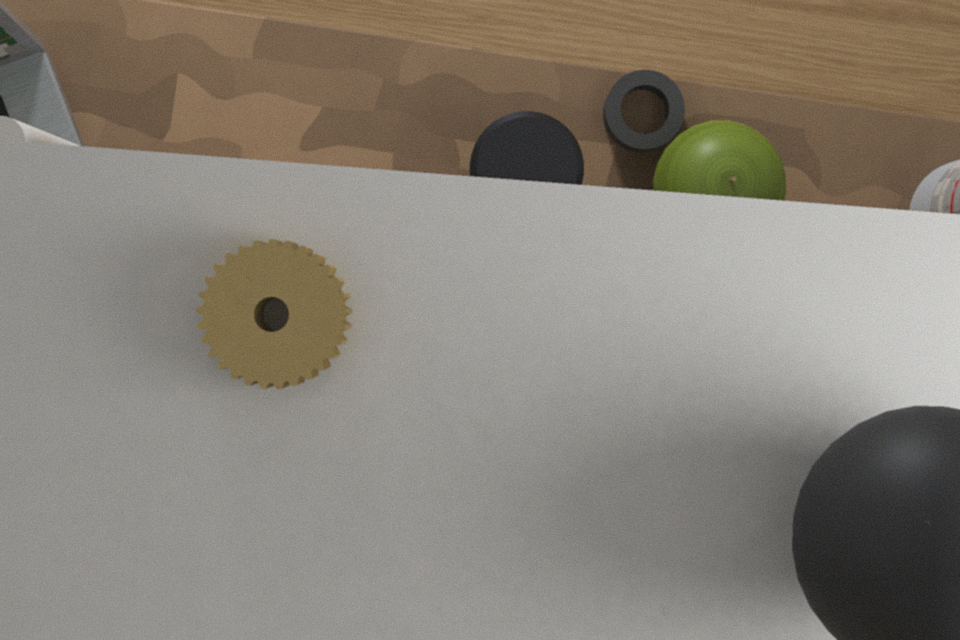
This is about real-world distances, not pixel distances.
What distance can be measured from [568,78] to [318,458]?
21.85 inches

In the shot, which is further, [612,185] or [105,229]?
[612,185]

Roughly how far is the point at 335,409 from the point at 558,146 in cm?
41.4

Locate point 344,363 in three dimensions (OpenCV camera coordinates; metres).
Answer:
(-0.037, 0.012, 0.347)

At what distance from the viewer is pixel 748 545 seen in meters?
0.347

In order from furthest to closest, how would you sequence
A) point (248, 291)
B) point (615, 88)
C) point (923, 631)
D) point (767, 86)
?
1. point (767, 86)
2. point (615, 88)
3. point (248, 291)
4. point (923, 631)

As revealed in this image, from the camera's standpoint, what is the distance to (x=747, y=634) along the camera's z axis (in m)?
0.347

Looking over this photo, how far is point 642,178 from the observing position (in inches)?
33.67

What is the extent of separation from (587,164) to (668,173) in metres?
0.076

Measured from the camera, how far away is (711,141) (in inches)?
30.92

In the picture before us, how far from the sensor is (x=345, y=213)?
0.346 m

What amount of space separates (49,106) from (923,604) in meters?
0.709

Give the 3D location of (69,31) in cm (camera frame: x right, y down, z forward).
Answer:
(-27.4, -19.3, 85.6)

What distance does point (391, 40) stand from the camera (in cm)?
85.5

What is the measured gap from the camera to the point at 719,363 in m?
0.346

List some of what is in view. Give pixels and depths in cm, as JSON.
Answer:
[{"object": "gear", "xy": [248, 327], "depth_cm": 33.3}]

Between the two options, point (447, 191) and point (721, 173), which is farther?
point (721, 173)

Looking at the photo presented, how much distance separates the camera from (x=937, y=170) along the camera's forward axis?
0.842 meters
